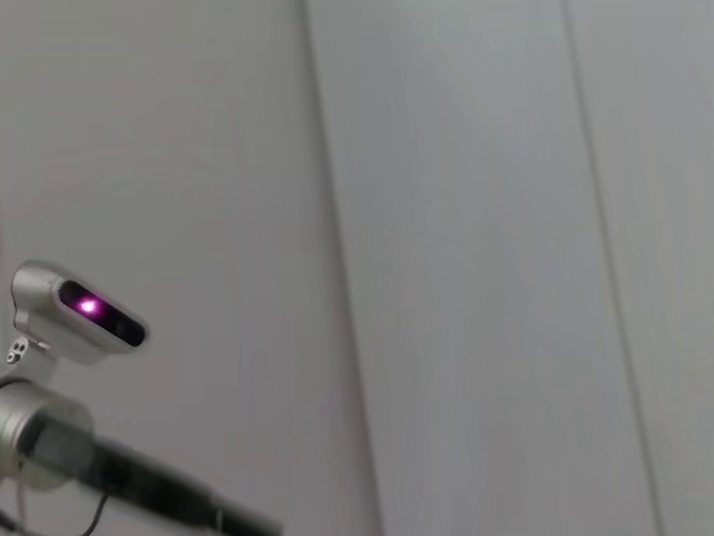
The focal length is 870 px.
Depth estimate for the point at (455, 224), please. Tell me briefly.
The estimated depth of the point at (455, 224) from the camera is 78.9 cm.
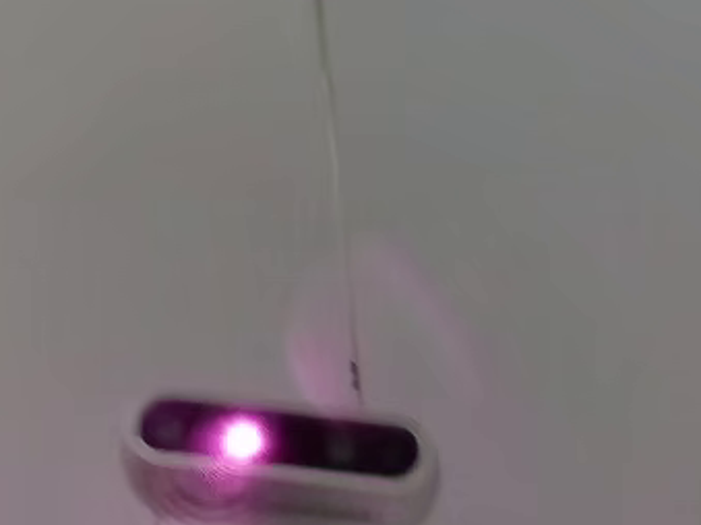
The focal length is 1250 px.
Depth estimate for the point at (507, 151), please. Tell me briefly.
The estimated depth of the point at (507, 151) from the camera is 73.6 cm.
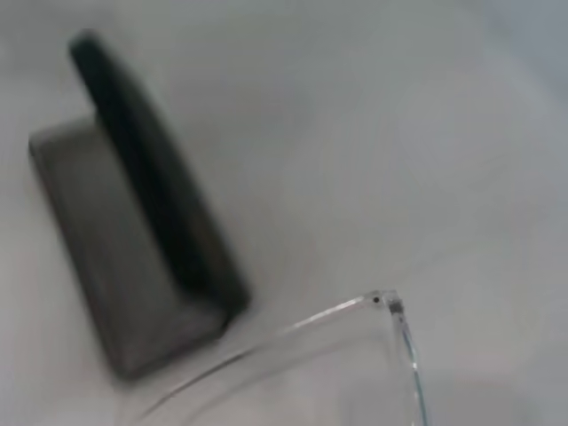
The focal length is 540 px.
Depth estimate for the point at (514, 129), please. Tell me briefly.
The estimated depth of the point at (514, 129) from the camera is 48.1 cm.
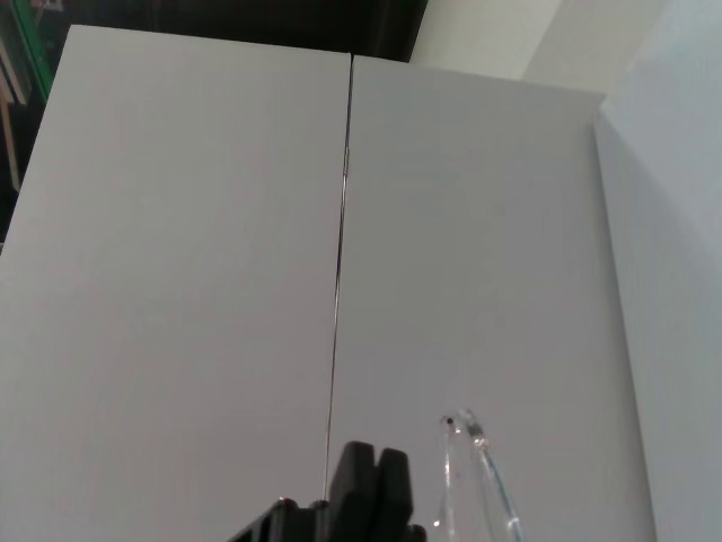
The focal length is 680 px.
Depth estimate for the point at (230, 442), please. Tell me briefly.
The estimated depth of the point at (230, 442) from the camera is 71.6 cm.
